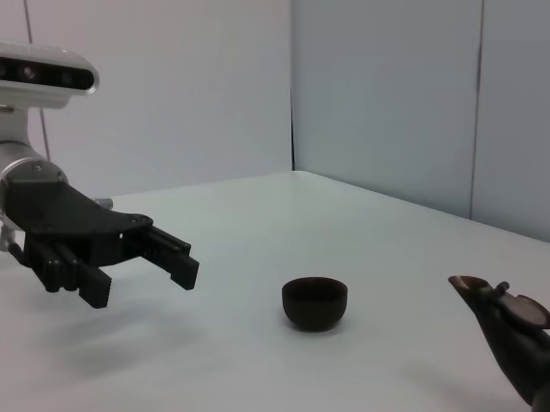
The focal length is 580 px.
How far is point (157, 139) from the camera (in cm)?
88.5
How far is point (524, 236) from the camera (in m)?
0.652
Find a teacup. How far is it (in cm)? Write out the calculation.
Position in the image: (316, 300)
Edge pixels: (283, 304), (346, 304)
Apparent size = 346 − 283 = 63 px
Real size ≈ 4.9 cm
Depth = focal length × real size / apparent size = 580 × 4.9 / 63 = 45.1 cm
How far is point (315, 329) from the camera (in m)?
0.445
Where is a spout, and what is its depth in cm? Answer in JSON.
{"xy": [503, 322], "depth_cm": 29.1}
